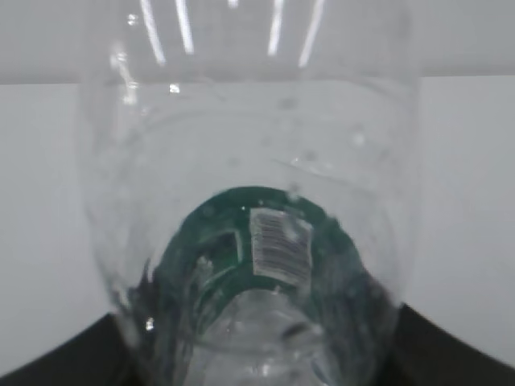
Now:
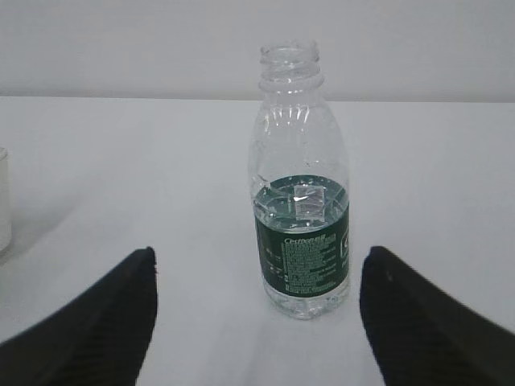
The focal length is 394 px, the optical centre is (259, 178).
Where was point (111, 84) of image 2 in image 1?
out of view
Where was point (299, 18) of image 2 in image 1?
out of view
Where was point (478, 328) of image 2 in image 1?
on the gripper
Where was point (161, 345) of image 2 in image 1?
out of view
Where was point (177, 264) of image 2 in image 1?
out of view
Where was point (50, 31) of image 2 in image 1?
out of view
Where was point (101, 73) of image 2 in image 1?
out of view
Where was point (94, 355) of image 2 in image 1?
on the gripper
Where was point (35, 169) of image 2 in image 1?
out of view
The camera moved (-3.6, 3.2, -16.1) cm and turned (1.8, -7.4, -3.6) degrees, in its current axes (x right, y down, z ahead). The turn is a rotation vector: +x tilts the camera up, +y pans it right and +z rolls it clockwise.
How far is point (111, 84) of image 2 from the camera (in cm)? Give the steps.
In image 1: out of view, so can't triangulate
Estimated depth ≈ 63.2 cm
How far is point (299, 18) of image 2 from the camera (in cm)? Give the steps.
In image 1: out of view, so can't triangulate
Estimated depth ≈ 50.9 cm
